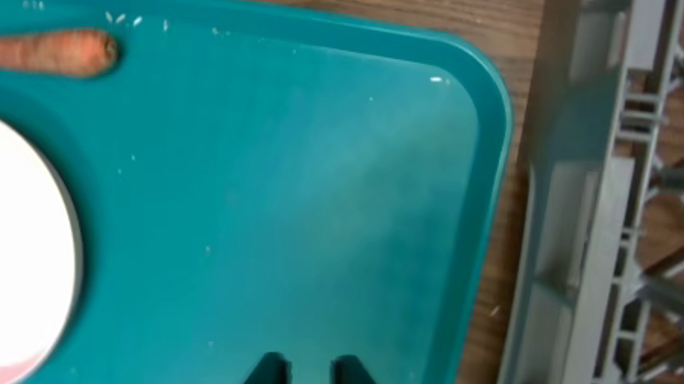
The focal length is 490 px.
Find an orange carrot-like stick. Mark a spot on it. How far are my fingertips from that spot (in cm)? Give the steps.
Where the fingertips would meet: at (306, 380), depth ≈ 9.5 cm
Orange carrot-like stick: at (75, 52), depth ≈ 27.7 cm
Forward = object depth - fingertip depth = 27.7 - 9.5 = 18.2 cm
Right of the fingertips ≈ -13.2 cm
Down from the fingertips ≈ -11.8 cm
Straight-line distance = √(forward² + right² + down²) = √(18.2² + (-13.2)² + (-11.8)²) = 25.4 cm
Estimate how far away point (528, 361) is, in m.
0.206
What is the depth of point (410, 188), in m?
0.272
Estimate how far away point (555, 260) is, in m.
0.194
